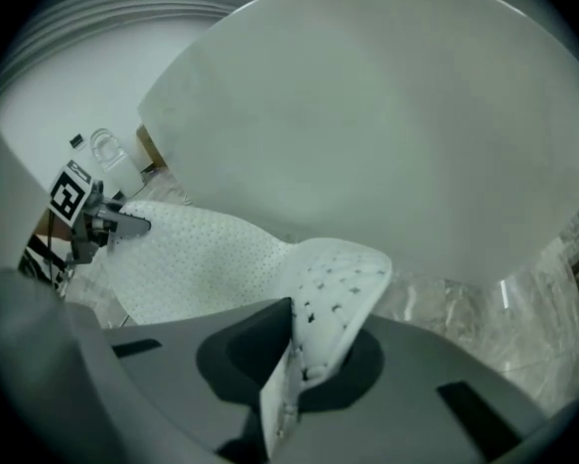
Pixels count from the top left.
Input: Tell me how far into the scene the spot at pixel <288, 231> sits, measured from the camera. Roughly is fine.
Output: approximately 0.53 m
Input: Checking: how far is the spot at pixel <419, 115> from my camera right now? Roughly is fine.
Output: approximately 0.14 m
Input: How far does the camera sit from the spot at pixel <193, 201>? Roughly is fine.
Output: approximately 0.79 m
